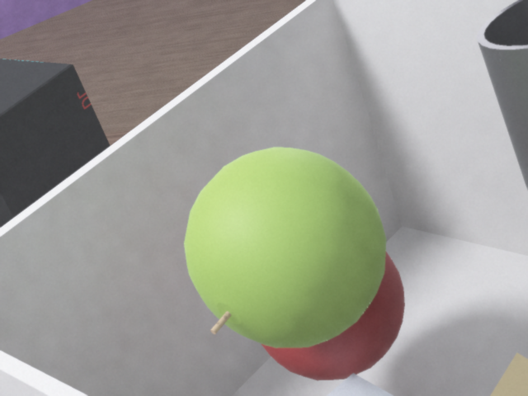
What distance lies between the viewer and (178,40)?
3314mm

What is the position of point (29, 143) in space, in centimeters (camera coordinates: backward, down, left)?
(-52.8, -2.8, 11.8)

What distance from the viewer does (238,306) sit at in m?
0.405

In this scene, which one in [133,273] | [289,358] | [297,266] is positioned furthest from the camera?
[133,273]

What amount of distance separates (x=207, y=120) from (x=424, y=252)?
0.178 m

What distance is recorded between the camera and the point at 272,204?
15.56 inches

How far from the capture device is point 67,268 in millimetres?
494

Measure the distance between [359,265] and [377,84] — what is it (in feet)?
0.746

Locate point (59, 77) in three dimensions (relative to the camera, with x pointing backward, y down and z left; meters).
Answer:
(-0.537, -0.061, 0.105)

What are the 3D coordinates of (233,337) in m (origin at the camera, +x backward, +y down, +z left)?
(-0.581, 0.078, 0.017)

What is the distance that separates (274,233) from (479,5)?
19.9cm

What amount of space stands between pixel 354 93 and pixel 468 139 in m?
0.075

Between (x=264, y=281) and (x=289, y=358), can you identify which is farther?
(x=289, y=358)

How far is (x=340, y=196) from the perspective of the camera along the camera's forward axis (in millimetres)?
403

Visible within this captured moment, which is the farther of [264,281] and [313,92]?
[313,92]

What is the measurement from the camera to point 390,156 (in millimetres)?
638

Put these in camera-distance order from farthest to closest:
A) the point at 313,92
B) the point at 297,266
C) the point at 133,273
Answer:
the point at 313,92, the point at 133,273, the point at 297,266

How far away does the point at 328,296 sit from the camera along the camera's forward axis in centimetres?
39.8

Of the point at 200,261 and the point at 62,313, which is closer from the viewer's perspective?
the point at 200,261

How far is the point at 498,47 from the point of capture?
15.67 inches

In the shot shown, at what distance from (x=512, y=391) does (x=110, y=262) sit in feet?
0.781

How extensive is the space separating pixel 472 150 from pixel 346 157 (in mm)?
76

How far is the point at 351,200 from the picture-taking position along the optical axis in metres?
0.405
